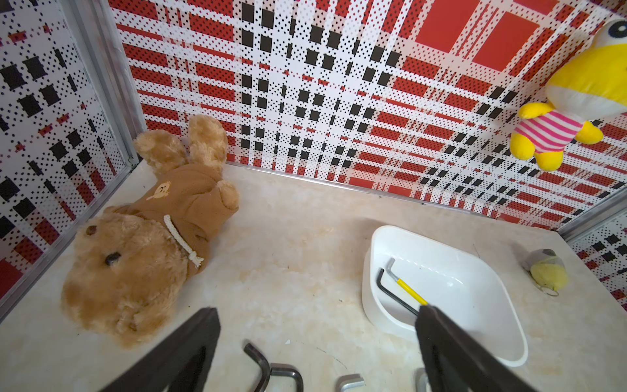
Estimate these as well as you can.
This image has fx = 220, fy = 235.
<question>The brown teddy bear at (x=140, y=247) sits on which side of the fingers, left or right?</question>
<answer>Left</answer>
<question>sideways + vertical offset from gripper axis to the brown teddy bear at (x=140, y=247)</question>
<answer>196 mm left and 72 mm down</answer>
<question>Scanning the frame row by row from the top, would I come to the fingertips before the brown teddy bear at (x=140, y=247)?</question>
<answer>No</answer>
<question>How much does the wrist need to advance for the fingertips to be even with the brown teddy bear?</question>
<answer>131 mm</answer>
